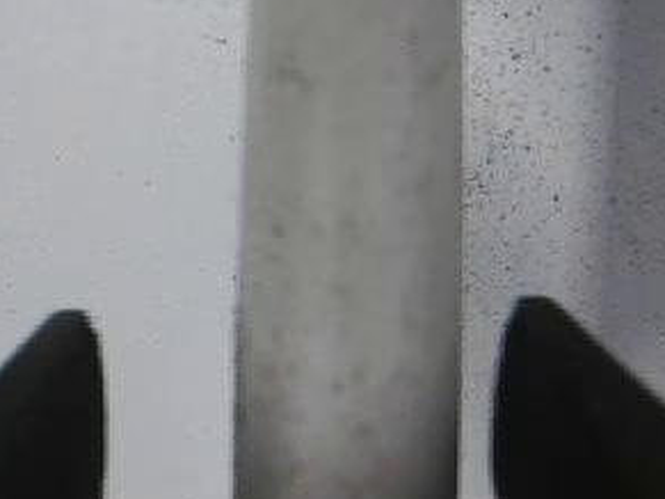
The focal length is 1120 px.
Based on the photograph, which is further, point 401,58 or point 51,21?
point 51,21

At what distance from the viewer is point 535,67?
0.221 metres

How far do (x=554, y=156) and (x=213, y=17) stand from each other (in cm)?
7.5

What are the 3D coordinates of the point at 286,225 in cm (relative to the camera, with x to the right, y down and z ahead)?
(-0.3, -0.2, 8.1)

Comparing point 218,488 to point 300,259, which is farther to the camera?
point 218,488

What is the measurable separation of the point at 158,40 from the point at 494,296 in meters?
0.089

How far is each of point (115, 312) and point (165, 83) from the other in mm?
54

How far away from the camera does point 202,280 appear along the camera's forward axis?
0.811 feet

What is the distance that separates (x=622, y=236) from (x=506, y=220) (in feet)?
0.077

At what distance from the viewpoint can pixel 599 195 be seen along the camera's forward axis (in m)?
0.227

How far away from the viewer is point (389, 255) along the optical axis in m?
0.081

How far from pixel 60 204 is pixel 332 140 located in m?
0.179

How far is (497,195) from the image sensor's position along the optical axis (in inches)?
9.07

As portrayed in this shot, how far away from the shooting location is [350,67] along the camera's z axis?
7.8 cm

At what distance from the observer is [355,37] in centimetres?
7.8

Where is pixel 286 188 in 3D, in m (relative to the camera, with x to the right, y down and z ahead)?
(-0.003, -0.004, 0.081)

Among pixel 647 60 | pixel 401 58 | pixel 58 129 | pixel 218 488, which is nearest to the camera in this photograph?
pixel 401 58

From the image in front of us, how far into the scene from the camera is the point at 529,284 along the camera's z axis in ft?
0.772

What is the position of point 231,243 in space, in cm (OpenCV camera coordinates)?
(-2.2, -0.1, 24.3)

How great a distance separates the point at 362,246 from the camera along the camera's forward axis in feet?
0.263

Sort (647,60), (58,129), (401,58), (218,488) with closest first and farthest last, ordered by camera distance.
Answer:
(401,58)
(647,60)
(58,129)
(218,488)

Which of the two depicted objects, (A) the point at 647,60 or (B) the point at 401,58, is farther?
(A) the point at 647,60

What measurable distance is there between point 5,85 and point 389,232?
180 mm
